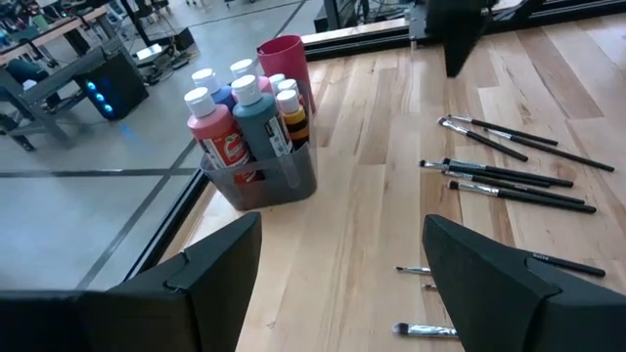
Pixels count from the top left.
> so is the dark handle at (474, 136) left of the tool tip or what
No.
> so is the white cap at (199, 99) left of the tool tip or what
Yes.
> Teleop question: on the wrist feed, do I drive up or down to aim at the white cap at (199, 99)?
Needs to go up.
